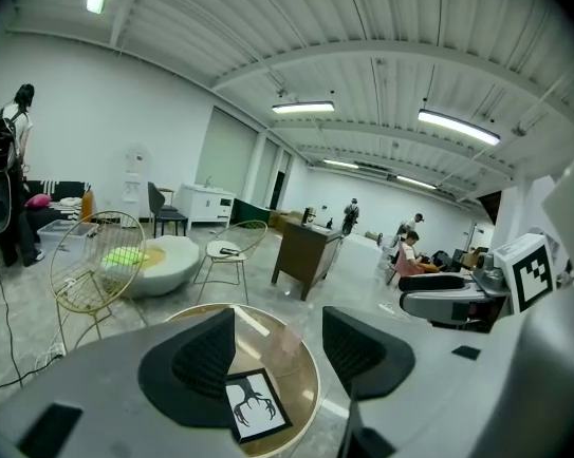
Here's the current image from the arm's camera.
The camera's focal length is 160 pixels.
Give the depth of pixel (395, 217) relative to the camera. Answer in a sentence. The z-distance from the camera to pixel (395, 217) is 4.64 meters.
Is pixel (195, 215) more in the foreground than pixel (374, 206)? yes
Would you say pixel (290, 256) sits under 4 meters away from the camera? yes
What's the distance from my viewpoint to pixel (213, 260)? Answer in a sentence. Pixel (213, 260) sits 1.07 meters from the camera.
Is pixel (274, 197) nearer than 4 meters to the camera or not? no
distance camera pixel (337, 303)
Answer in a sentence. Along the camera's viewing axis, pixel (337, 303) is 1.68 meters out.
